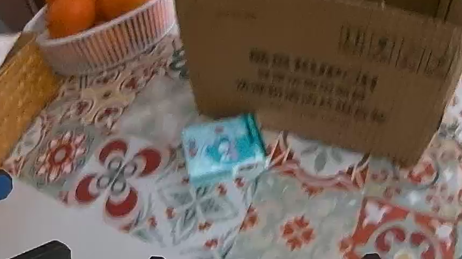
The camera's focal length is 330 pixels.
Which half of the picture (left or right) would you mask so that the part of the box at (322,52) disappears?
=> right
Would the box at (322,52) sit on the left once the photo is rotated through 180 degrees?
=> yes
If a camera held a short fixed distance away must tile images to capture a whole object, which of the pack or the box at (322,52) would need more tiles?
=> the box
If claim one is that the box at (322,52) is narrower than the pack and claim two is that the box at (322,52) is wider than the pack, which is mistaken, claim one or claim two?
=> claim one
